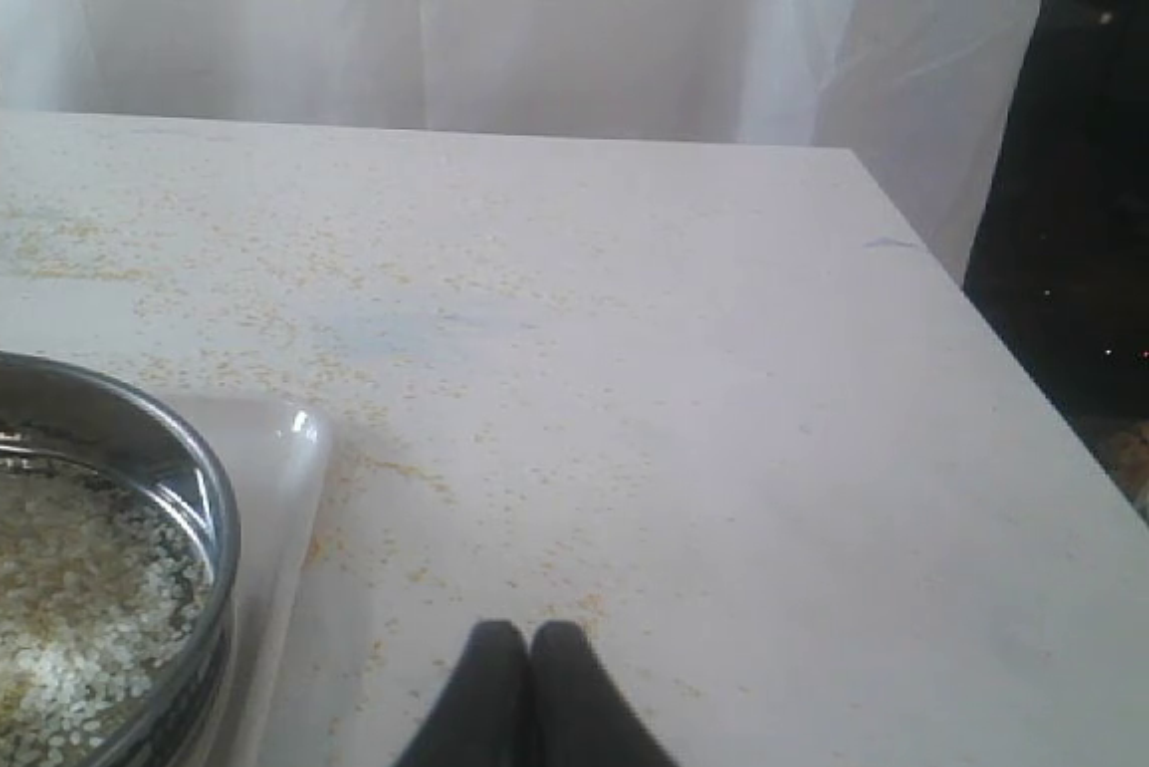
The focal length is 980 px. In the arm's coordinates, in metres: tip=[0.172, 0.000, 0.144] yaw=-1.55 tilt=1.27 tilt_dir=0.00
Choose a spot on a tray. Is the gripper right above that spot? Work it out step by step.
Tray: pixel (283, 540)
Spot straight below the gripper: below the picture
Gap right in the picture ≈ -0.067 m
Gap up in the picture ≈ 0.180 m
Picture right, in the arm's axes = (cos(yaw), sin(yaw)) = (cos(-1.55), sin(-1.55)) = (0.021, -1.000)
Picture up, in the arm's axes = (-sin(yaw), cos(yaw)) = (1.000, 0.021)
Move = gap right × picture right + gap up × picture up = -0.067 × (0.021, -1.000) + 0.180 × (1.000, 0.021) = (0.179, 0.071) m
New position = tip + move = (0.172, 0.000) + (0.179, 0.071) = (0.351, 0.071) m
Length of the move = √(0.179² + 0.071²) = 0.193 m
Lined up (within 0.02 m)? 0.193 ≥ 0.02, so no
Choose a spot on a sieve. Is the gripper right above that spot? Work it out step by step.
Sieve: pixel (204, 501)
Spot straight below the gripper: below the picture
Gap right in the picture ≈ -0.087 m
Gap up in the picture ≈ 0.160 m
Picture right, in the arm's axes = (cos(yaw), sin(yaw)) = (cos(-1.55), sin(-1.55)) = (0.021, -1.000)
Picture up, in the arm's axes = (-sin(yaw), cos(yaw)) = (1.000, 0.021)
Move = gap right × picture right + gap up × picture up = -0.087 × (0.021, -1.000) + 0.160 × (1.000, 0.021) = (0.158, 0.090) m
New position = tip + move = (0.172, 0.000) + (0.158, 0.090) = (0.330, 0.090) m
Length of the move = √(0.158² + 0.090²) = 0.182 m
Lined up (within 0.02 m)? 0.182 ≥ 0.02, so no
